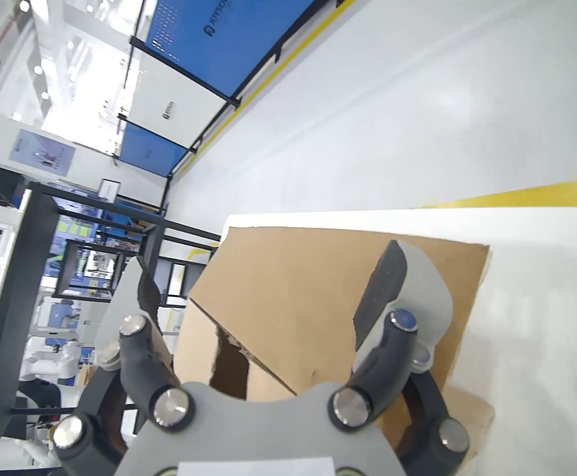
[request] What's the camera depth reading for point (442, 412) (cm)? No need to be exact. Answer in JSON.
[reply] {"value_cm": 7}
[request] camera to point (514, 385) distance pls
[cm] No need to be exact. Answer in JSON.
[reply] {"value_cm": 18}
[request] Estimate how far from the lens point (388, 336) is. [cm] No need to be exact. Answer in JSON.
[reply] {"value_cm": 7}
